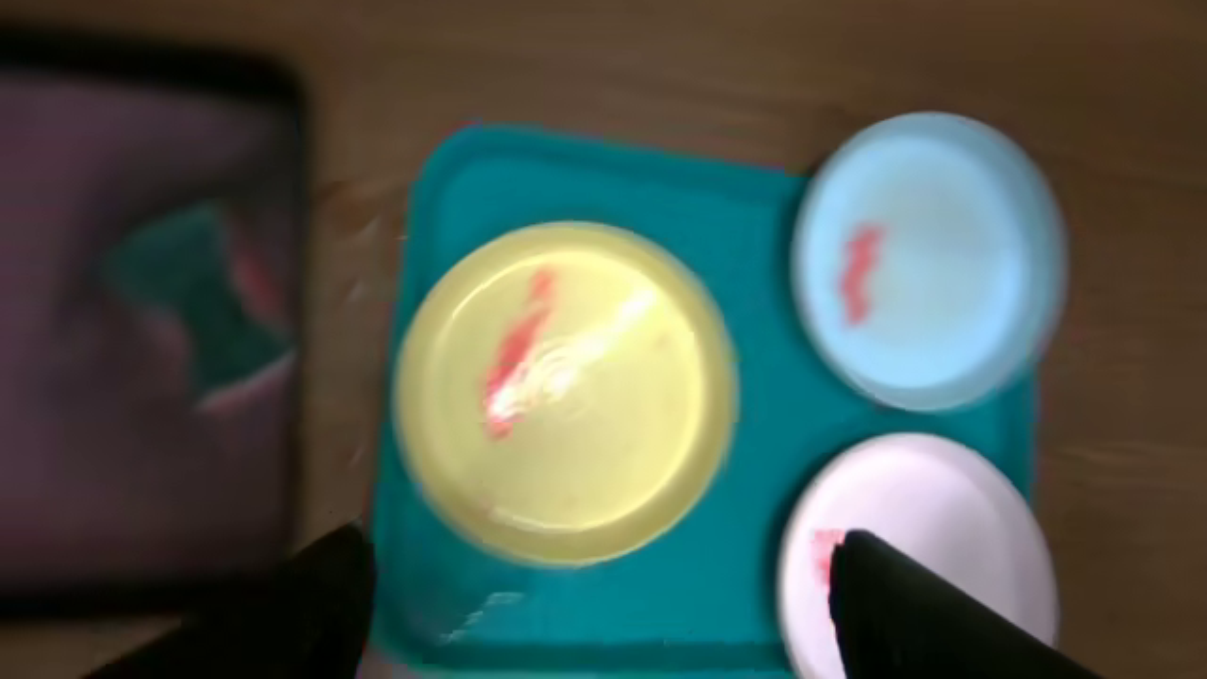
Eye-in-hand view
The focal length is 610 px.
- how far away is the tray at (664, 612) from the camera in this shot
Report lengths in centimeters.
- 36.1 centimeters
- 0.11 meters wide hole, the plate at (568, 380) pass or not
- no
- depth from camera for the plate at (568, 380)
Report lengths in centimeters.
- 35.7 centimeters
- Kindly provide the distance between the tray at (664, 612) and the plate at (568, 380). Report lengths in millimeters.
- 149 millimeters
